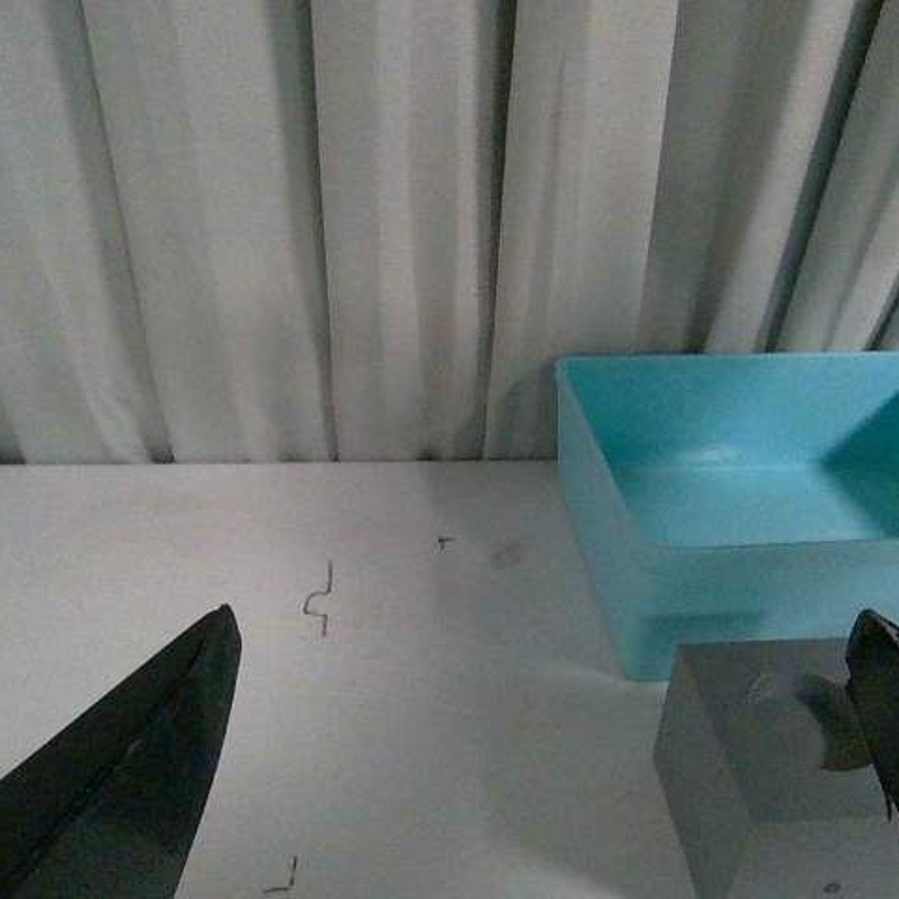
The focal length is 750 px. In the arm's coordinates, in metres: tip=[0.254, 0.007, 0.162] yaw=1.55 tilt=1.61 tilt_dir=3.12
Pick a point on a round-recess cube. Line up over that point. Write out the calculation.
Round-recess cube: pixel (780, 768)
Going straight down, the gripper lands: below the image
Gap right in the image ≈ 0.121 m
Gap up in the image ≈ 0.117 m
Image right, in the arm's axes = (cos(yaw), sin(yaw)) = (cos(1.55), sin(1.55)) = (0.021, 1.000)
Image up, in the arm's axes = (-sin(yaw), cos(yaw)) = (-1.000, 0.021)
Move = gap right · image right + gap up · image up = 0.121 · (0.021, 1.000) + 0.117 · (-1.000, 0.021) = (-0.114, 0.123) m
Goal = tip + move = (0.254, 0.007) + (-0.114, 0.123) = (0.140, 0.130) m
Length of the move = √((-0.114)² + 0.123²) = 0.168 m
Lined up to begin with (within 0.02 m)? 0.168 ≥ 0.02, so no
